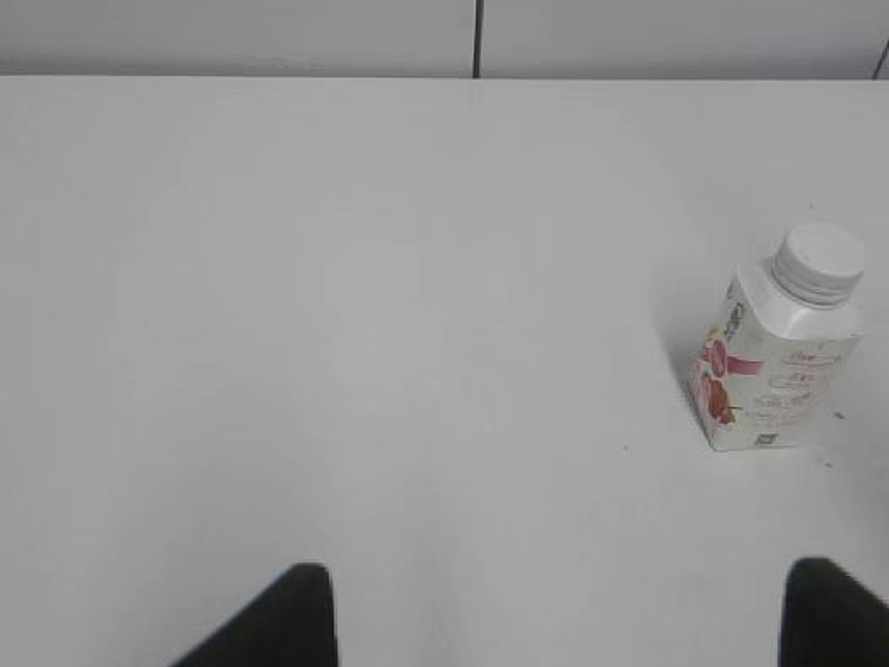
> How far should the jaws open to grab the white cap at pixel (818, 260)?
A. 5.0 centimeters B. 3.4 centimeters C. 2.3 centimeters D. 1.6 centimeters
B
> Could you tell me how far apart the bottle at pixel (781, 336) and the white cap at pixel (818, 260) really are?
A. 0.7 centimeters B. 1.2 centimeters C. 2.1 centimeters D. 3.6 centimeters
D
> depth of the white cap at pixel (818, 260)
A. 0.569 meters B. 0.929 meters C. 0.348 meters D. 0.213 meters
C
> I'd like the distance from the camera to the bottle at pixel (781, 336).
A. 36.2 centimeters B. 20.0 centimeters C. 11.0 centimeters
A
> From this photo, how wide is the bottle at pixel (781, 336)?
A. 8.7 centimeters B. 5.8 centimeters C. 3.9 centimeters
B
